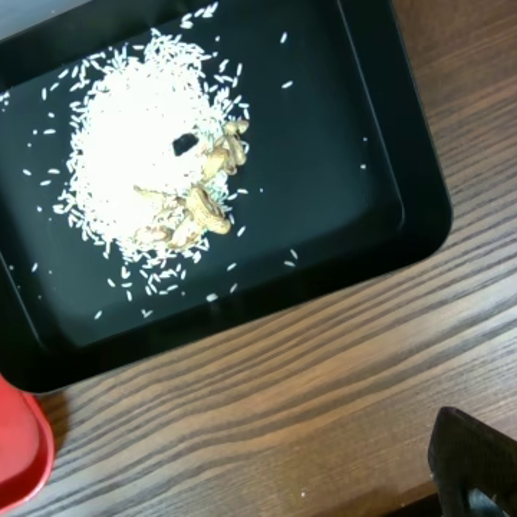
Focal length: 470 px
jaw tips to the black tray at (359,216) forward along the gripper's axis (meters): 0.199
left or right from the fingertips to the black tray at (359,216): right
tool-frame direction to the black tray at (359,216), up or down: down
